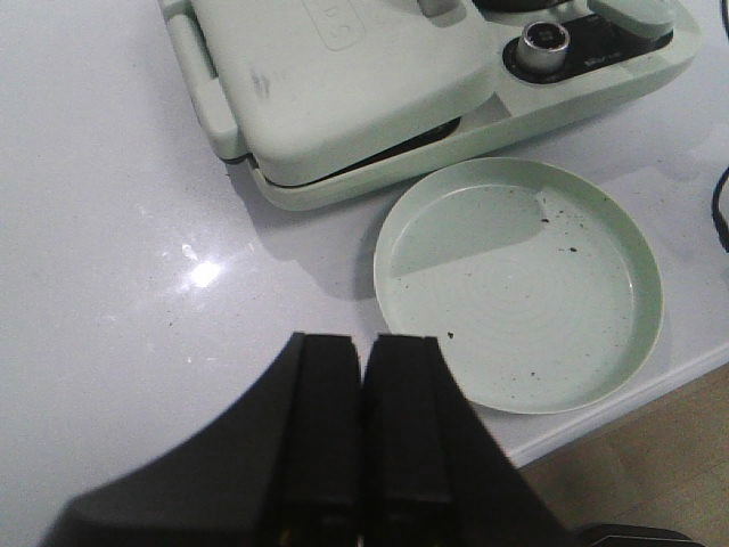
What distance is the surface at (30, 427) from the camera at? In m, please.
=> ~0.346 metres
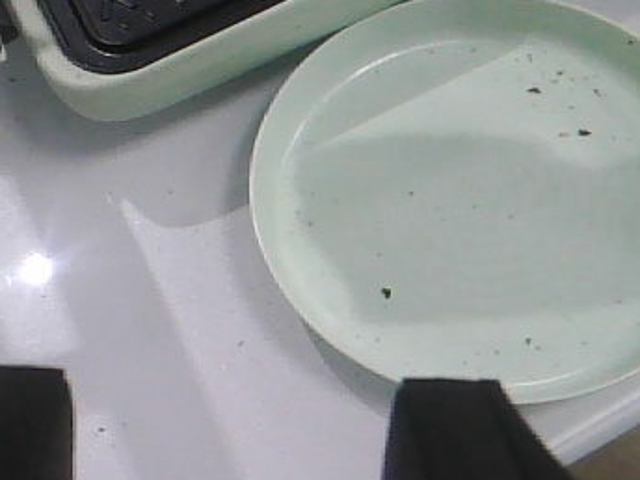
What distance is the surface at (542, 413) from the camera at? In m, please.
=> ~0.353 metres
